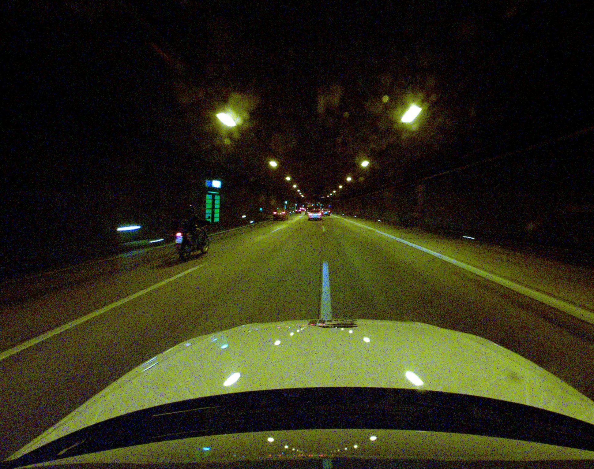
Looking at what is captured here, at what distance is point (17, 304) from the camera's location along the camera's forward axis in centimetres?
575

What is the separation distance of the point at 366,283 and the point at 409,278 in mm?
962

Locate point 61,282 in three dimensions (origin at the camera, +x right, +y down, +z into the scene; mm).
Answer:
(-5172, 1017, 7324)

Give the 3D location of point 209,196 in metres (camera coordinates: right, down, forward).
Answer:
(-6.74, -3.05, 24.07)

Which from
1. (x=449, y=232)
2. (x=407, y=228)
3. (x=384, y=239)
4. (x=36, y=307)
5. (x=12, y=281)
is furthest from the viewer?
(x=407, y=228)

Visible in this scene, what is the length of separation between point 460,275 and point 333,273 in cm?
282

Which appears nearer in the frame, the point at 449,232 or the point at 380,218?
the point at 449,232

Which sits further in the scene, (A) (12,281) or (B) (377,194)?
(B) (377,194)

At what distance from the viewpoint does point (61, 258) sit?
10.2m

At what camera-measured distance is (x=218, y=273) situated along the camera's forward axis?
7.64 m

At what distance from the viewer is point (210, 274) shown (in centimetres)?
746

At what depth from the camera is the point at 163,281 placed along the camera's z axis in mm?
6991

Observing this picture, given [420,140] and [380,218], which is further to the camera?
[380,218]

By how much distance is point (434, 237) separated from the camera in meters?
14.2

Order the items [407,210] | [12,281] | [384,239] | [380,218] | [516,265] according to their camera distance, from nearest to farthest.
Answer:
[516,265] < [12,281] < [384,239] < [407,210] < [380,218]

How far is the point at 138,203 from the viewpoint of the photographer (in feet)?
48.2

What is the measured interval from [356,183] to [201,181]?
2341cm

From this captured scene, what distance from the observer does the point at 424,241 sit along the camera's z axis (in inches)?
495

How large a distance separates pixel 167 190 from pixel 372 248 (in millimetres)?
11976

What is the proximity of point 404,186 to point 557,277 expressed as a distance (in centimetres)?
2168

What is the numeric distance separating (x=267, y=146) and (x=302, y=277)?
11.7 meters

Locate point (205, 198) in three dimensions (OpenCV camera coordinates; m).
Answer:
(-6.61, -2.64, 22.46)

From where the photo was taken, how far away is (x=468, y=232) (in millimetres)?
14327
